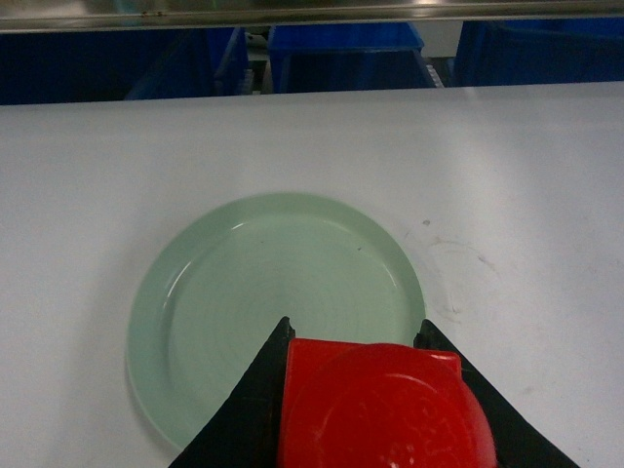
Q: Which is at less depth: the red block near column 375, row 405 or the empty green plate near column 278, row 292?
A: The red block, it seems.
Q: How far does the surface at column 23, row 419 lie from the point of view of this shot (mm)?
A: Close to 225 mm.
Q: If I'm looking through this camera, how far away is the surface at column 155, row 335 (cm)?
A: Roughly 24.7 cm from the viewpoint.
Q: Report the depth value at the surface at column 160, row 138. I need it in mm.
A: 366 mm from the camera.
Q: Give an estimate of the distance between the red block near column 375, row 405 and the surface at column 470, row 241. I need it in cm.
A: Best guess: 25.9 cm.
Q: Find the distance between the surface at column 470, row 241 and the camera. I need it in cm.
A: I'd estimate 29.4 cm.
